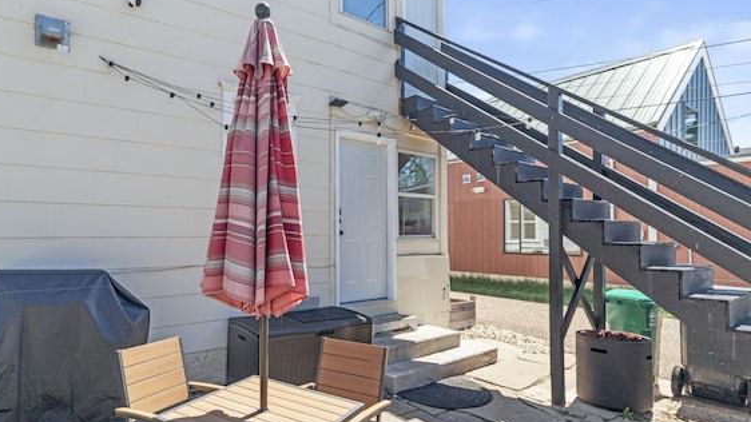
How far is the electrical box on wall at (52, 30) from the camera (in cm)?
352.5
